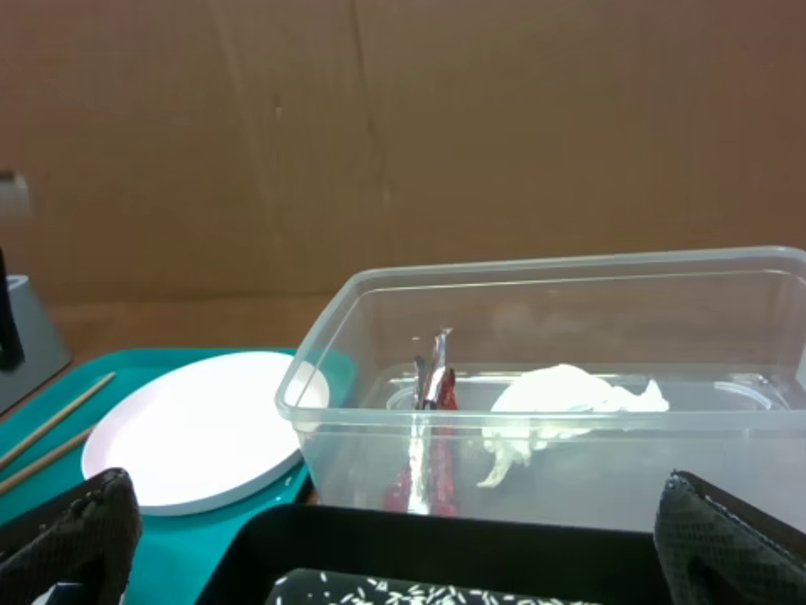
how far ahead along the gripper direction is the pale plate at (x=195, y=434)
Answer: about 10.4 in
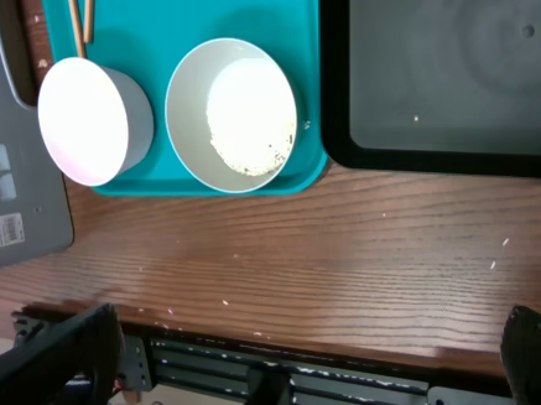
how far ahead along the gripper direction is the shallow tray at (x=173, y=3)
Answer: about 12.8 in
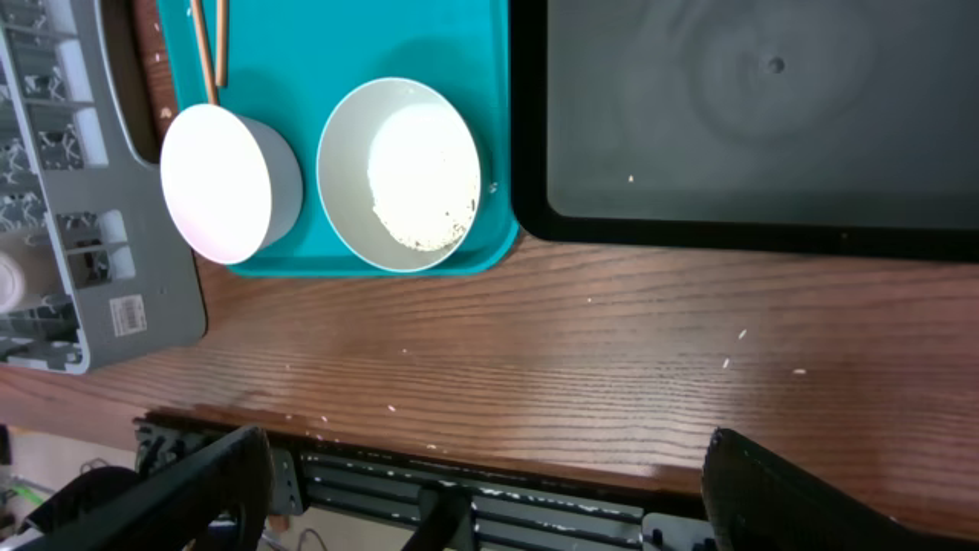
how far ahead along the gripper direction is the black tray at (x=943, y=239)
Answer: about 6.2 in
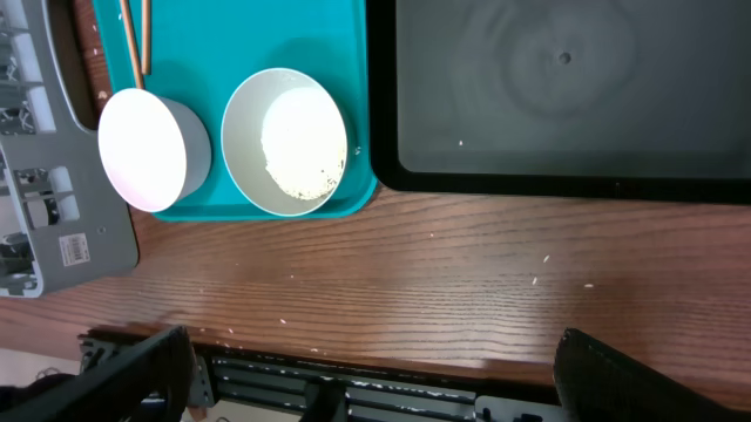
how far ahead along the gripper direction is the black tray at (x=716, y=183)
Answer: about 6.4 in
